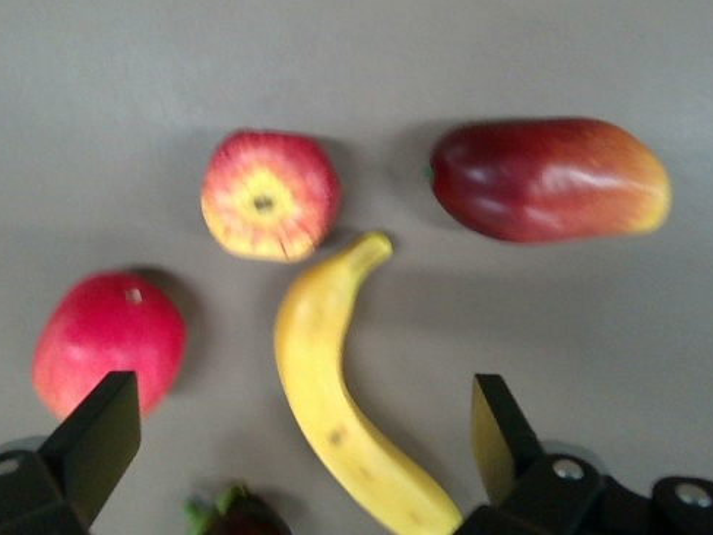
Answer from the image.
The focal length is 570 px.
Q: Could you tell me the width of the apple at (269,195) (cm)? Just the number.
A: 6.8
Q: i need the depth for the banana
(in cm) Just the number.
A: 31.0
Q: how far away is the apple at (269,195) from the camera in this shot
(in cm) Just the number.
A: 26.9
